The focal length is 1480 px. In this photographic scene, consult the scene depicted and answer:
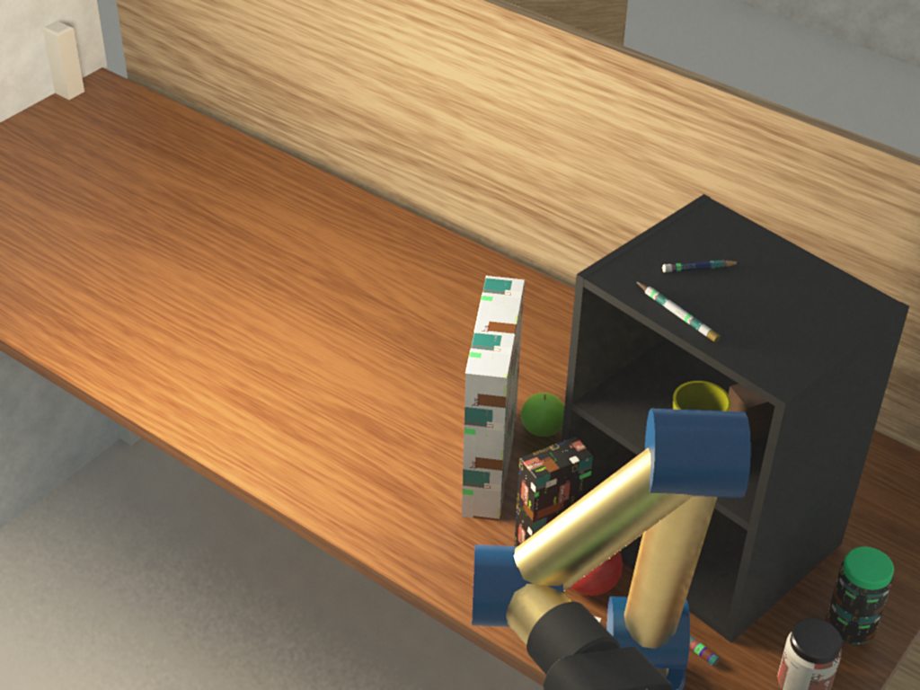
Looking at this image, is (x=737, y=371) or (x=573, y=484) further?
(x=573, y=484)

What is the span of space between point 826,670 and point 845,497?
0.847 feet

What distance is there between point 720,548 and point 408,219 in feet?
2.884

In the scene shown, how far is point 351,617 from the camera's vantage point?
10.261 ft

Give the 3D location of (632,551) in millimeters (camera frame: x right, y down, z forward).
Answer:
(234, 281, 2019)

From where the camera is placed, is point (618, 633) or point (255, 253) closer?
point (618, 633)

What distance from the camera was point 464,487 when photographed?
2.035 metres

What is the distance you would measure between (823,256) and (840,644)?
0.642 meters

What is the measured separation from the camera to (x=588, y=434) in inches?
79.29

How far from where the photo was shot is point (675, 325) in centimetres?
173.4

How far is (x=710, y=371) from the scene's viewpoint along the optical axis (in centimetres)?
198.6

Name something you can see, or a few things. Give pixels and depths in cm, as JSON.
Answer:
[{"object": "jar", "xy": [810, 656], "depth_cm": 179.2}, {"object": "pen", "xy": [680, 313], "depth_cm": 173.9}]

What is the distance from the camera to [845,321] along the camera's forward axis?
1747 millimetres

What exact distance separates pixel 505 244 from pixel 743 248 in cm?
82.1

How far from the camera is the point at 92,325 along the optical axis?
236.7 cm

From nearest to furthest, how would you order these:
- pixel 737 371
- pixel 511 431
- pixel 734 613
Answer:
1. pixel 737 371
2. pixel 734 613
3. pixel 511 431

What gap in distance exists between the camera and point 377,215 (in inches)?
102.54

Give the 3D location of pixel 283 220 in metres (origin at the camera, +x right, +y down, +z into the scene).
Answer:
(-0.308, -0.217, 2.587)
